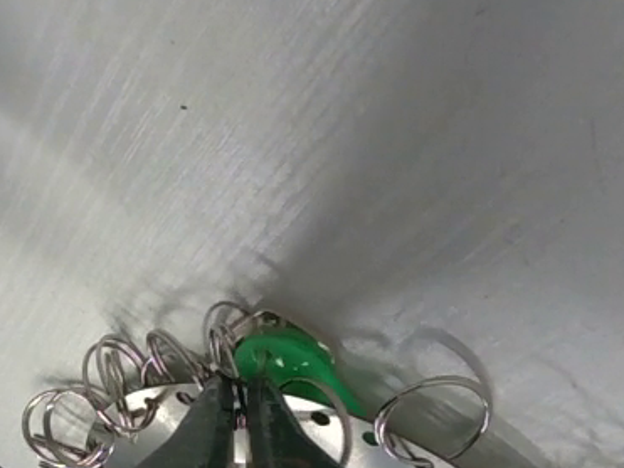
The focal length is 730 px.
Let me know whether the green tag at <285, 357> is farther from the camera than 7.6 inches. Return a boolean. Answer: False
Distance from camera to point <273, 49>: does it exceed 7.2 inches? Return a boolean. Answer: False
What's the depth of point <562, 174> in this frame? Use inches. No need to be exact. Answer: 4 inches
For point <466, 170> and point <596, 448>, whose distance to the camera is larger? Answer: Point <596, 448>
